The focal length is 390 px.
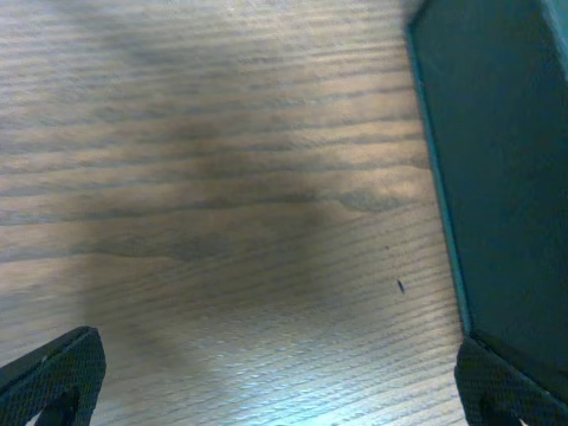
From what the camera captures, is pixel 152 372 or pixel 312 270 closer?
pixel 152 372

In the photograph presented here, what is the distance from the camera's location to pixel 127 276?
16.0 centimetres

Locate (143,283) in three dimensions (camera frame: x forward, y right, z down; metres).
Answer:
(0.160, -0.059, 0.030)

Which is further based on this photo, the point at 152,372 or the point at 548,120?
the point at 152,372

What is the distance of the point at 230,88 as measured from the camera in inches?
7.50

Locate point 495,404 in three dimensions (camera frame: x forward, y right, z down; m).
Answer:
(0.081, 0.045, 0.041)

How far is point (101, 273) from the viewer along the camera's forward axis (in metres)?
0.16

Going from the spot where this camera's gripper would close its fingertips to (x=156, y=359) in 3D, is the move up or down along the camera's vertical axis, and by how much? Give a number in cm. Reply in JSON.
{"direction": "down", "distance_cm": 2.5}

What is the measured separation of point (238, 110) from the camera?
0.19 metres

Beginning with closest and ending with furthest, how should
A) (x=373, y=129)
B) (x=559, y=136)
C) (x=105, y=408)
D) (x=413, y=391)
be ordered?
(x=559, y=136)
(x=105, y=408)
(x=413, y=391)
(x=373, y=129)

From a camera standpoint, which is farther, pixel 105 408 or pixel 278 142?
pixel 278 142

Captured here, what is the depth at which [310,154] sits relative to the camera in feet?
0.62

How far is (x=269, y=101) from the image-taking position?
19.2 centimetres

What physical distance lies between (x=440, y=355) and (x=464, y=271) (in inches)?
1.56

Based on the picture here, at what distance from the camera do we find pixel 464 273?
0.585 feet

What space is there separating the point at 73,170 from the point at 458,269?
0.595 ft

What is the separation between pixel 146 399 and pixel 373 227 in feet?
0.40

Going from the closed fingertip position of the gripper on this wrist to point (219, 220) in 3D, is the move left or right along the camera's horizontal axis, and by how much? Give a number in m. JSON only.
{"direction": "left", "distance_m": 0.026}

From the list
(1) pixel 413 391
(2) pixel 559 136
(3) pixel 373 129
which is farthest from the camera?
(3) pixel 373 129

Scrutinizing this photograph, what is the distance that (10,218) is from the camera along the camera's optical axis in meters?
0.16

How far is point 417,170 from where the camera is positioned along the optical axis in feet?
0.64

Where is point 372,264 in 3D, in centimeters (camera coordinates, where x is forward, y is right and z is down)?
(17.9, 4.1, 2.4)

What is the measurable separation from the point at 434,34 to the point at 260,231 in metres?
0.13

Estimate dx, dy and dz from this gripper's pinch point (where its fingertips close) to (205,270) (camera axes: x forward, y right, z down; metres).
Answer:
(0.070, -0.031, -0.009)

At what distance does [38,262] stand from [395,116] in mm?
181

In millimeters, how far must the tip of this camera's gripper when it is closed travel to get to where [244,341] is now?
70

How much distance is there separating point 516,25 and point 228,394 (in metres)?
0.17
